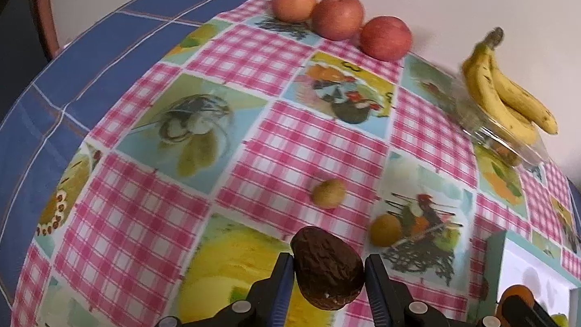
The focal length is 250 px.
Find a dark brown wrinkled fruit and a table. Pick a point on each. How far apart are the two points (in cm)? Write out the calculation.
Dark brown wrinkled fruit: pixel (327, 268), depth ≈ 9.9 cm
Table: pixel (257, 135), depth ≈ 21.4 cm
Gap in the image plane ≈ 10.4 cm
Depth gap = 21.4 - 9.9 = 11.5 cm
Straight-line distance = sqrt(gap in the image plane^2 + depth gap^2) = sqrt(10.4^2 + 11.5^2) = 15.5 cm
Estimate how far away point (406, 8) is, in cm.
31.8
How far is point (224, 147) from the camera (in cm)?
20.1
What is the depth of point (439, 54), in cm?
36.6
